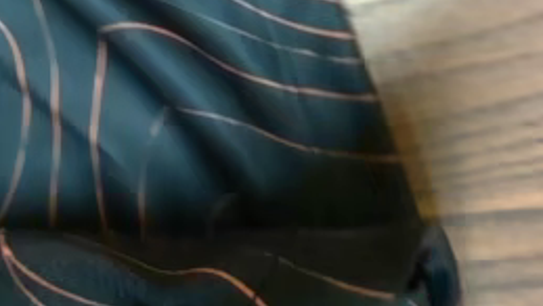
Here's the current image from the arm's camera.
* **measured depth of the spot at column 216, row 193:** 0.183 m
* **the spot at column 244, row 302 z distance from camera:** 0.174 m
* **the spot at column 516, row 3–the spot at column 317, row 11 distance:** 0.045 m
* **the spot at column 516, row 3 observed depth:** 0.166 m
